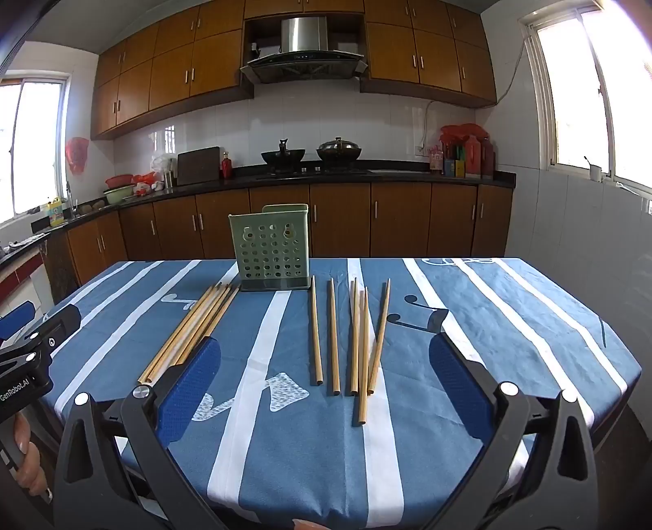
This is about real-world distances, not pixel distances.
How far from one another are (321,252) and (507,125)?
1766mm

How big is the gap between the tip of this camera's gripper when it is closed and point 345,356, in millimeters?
169

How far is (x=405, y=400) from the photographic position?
21.6 cm

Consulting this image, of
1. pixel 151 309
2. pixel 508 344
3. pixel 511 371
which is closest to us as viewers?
pixel 511 371

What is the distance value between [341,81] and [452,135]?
39.15 inches

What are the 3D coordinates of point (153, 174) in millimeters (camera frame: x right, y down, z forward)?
(-1546, -810, 1770)

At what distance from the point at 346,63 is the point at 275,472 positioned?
1.940 metres

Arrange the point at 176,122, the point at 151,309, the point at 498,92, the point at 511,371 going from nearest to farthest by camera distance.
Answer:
the point at 511,371 < the point at 151,309 < the point at 498,92 < the point at 176,122

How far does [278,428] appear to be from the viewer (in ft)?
0.624

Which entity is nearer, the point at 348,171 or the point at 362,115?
the point at 348,171

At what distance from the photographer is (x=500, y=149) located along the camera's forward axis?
149.8 cm

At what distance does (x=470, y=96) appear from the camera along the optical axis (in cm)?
136.9

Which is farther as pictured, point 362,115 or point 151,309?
point 362,115

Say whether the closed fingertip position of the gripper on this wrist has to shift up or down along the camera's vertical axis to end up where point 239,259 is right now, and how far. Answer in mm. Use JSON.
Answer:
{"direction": "up", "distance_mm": 46}

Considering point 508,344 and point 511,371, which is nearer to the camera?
point 511,371

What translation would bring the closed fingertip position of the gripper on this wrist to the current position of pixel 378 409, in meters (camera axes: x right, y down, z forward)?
(0.050, 0.102, 0.080)

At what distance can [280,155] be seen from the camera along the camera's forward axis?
148.2cm

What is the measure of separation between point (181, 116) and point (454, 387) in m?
2.470

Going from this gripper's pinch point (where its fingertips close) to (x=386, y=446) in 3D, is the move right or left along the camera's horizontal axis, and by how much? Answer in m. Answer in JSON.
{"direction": "right", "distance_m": 0.051}

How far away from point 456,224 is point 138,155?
2.814 meters

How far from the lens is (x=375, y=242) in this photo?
1.584 m

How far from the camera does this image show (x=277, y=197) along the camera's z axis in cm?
145.0

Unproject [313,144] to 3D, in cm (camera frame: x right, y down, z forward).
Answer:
(-9.7, -95.4, 183.1)

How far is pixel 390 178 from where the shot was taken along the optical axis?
1428 mm

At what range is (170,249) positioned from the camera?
1543mm

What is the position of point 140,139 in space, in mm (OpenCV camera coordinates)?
(-1776, -1205, 1700)

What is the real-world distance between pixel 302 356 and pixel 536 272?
0.584m
